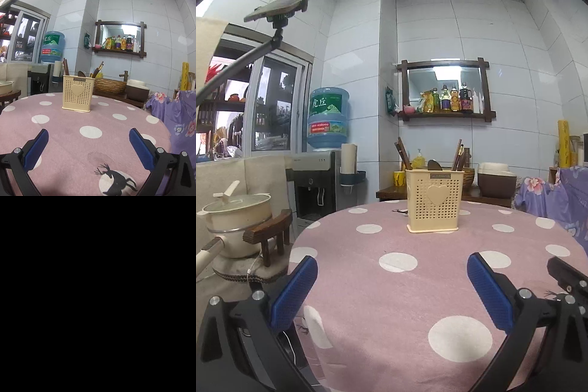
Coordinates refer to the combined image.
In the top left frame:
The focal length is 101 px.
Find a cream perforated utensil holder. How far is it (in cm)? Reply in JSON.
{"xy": [78, 94], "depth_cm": 44.5}
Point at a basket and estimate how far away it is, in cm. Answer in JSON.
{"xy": [109, 87], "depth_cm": 98.6}
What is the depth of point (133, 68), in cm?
121.8
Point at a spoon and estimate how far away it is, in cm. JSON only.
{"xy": [81, 74], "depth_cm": 47.1}
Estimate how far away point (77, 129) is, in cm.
30.6
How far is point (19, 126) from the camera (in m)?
0.255
